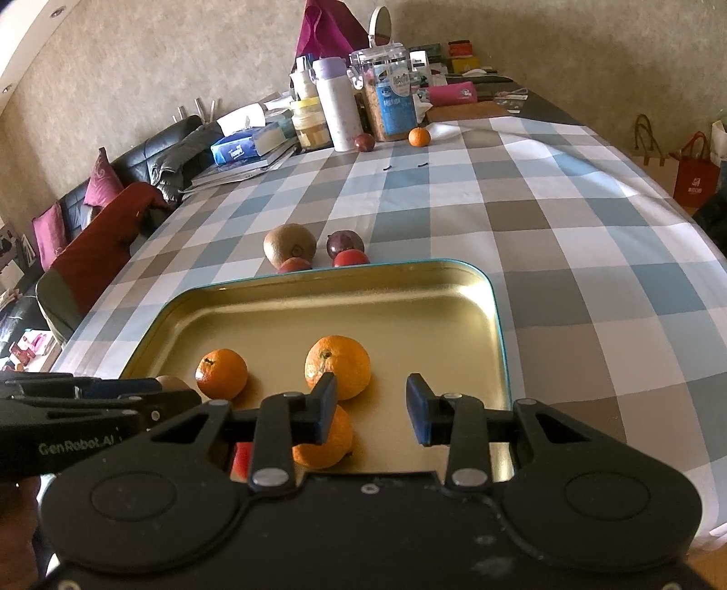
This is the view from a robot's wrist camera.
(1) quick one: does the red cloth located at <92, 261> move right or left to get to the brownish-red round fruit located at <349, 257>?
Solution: right
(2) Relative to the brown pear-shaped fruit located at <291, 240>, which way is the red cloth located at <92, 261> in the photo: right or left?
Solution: left
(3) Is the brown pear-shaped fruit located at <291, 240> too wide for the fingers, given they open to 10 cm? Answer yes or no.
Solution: No
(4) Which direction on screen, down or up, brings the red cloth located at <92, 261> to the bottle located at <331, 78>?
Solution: up
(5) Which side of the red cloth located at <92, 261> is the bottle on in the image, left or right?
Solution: right
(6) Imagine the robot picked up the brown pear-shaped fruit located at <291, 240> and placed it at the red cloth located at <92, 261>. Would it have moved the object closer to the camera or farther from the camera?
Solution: farther
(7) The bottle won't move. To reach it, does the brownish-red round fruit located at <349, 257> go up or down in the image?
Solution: up
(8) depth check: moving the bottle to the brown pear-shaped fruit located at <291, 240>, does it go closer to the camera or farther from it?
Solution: closer
